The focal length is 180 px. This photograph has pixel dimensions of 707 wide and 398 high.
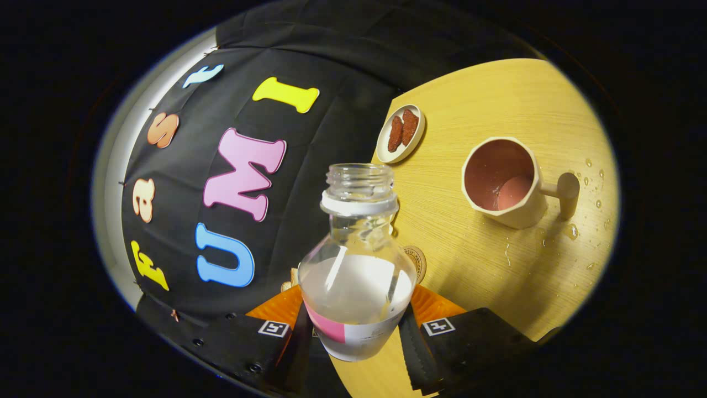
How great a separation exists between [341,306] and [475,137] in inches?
14.25

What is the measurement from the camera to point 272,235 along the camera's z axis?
622mm

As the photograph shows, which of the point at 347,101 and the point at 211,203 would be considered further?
the point at 347,101

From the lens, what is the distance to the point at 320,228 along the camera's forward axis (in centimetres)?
67.8

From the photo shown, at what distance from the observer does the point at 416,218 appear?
366mm

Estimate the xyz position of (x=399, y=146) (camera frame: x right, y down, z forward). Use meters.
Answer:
(0.123, -0.200, 0.491)

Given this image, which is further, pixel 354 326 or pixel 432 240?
pixel 432 240

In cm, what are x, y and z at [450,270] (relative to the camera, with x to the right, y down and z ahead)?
(14.9, 11.7, 24.6)

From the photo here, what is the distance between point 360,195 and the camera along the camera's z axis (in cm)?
7.7

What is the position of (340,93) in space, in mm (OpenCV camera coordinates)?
(-76, -581, 659)

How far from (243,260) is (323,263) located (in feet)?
2.29

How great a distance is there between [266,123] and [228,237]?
0.54 metres

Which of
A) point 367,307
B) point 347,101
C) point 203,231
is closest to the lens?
point 367,307

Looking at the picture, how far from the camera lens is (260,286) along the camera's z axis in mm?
610

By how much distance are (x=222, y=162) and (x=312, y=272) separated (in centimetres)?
71.3

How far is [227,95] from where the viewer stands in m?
0.49

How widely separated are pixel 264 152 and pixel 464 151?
639 millimetres

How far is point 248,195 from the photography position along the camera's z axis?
58.4 cm

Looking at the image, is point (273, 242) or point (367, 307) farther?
point (273, 242)

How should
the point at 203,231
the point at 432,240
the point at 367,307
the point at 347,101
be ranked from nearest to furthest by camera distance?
1. the point at 367,307
2. the point at 432,240
3. the point at 203,231
4. the point at 347,101

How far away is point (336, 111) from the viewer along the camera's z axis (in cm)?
66.2

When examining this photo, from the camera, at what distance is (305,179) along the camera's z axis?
2.125ft

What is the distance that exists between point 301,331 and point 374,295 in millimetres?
49
